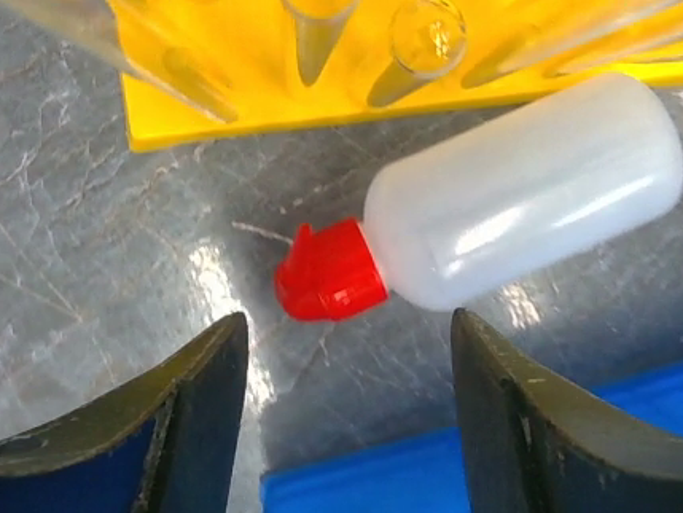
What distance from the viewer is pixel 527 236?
0.22 metres

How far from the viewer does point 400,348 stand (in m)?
0.27

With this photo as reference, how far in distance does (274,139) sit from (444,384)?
128mm

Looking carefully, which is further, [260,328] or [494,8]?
[260,328]

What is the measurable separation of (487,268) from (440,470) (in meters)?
0.09

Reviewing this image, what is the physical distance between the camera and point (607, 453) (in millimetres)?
68

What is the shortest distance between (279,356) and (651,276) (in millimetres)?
168

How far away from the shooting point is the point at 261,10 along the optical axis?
0.757 feet

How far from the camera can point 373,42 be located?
0.23 m

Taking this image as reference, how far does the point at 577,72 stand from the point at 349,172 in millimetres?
99

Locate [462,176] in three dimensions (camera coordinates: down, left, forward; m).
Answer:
(-0.028, -0.041, 0.213)

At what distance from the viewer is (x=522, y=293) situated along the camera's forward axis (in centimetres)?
27.1

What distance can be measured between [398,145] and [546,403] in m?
0.18

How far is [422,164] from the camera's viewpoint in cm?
21.7

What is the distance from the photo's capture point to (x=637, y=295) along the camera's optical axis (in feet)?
0.90

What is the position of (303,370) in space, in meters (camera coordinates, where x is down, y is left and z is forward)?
(0.049, 0.016, 0.269)

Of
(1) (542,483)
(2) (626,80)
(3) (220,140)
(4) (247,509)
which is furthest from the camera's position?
(4) (247,509)

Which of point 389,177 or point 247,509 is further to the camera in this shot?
point 247,509

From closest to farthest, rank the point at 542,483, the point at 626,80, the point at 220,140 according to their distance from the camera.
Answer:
the point at 542,483, the point at 626,80, the point at 220,140

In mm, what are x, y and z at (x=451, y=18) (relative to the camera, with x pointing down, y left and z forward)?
(-56, -26, 144)

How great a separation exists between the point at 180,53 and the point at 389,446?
183 millimetres

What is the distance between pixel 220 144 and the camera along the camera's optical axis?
9.98 inches

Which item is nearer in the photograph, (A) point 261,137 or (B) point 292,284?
(B) point 292,284
